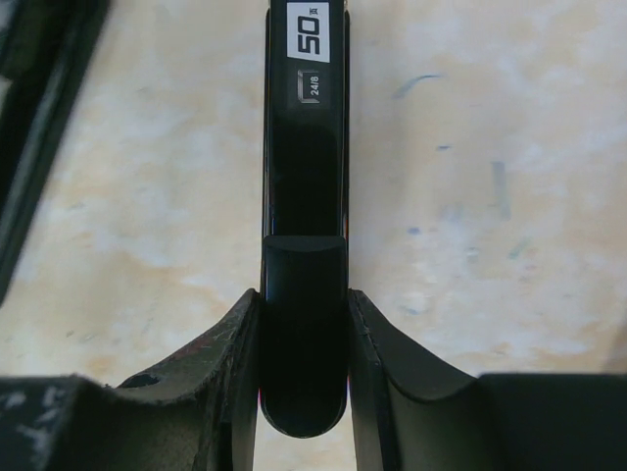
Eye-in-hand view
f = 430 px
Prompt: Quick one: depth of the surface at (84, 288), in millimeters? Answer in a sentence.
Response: The surface at (84, 288) lies at roughly 183 mm from the camera.

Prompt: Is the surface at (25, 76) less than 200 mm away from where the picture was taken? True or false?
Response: true

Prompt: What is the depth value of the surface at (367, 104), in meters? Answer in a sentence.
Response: In camera coordinates, the surface at (367, 104) has a depth of 0.169 m.

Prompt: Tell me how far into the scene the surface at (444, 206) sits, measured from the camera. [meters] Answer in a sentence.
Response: The camera sees the surface at (444, 206) at a depth of 0.173 m.

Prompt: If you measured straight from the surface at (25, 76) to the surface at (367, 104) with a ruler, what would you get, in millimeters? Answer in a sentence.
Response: Measured point to point, the surface at (25, 76) and the surface at (367, 104) are 127 mm apart.

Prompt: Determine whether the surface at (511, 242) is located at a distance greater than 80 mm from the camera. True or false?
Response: true

